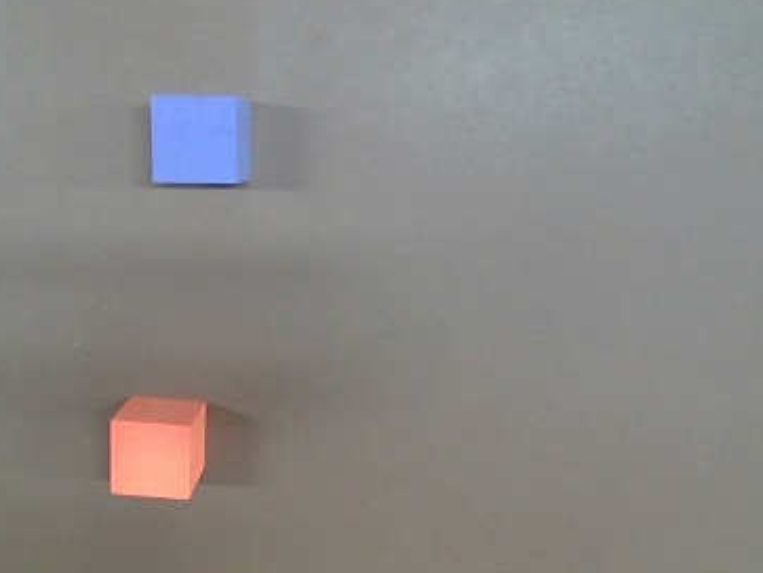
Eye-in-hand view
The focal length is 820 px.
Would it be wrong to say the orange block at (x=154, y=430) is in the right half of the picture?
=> Yes.
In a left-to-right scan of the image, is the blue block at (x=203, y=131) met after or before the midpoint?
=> Before.
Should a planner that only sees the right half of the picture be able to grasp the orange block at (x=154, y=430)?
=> No.
